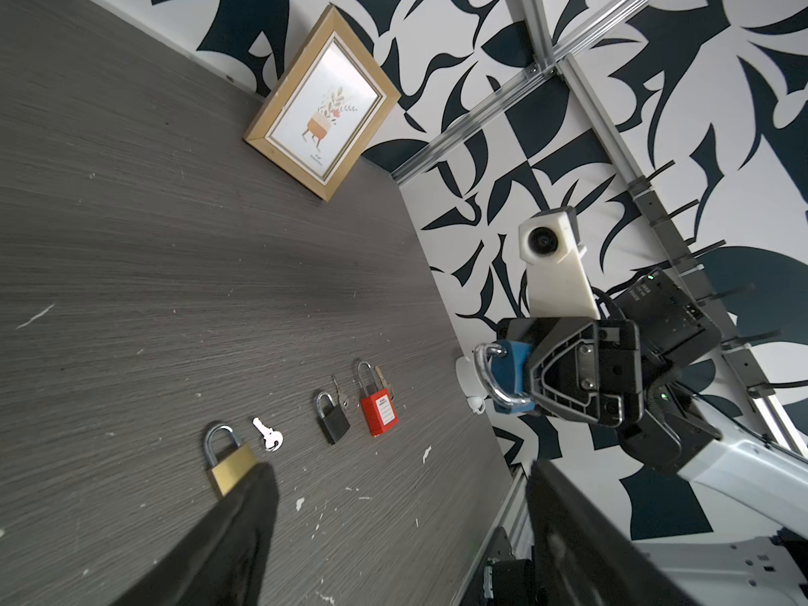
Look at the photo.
(1) If someone who confuses left with right were asked to point at the object on the right here, which would they point at, the key near (267, 435) or the blue padlock near (507, 374)?
Solution: The key
(2) If someone meant to list the blue padlock near (507, 374) and the key near (267, 435) from right to left but mistakenly went left to right, which would they name first, the key near (267, 435) or the blue padlock near (507, 374)?
Solution: The key
(3) If the camera may only move in a straight line, which of the blue padlock near (507, 374) or the key near (267, 435) is the shorter trip to bump?
Solution: The blue padlock
(4) Which fits the blank to make this false, farther from or closer to: 'the blue padlock near (507, 374) is ___ the camera than the key near (267, 435)'?
Solution: Farther from
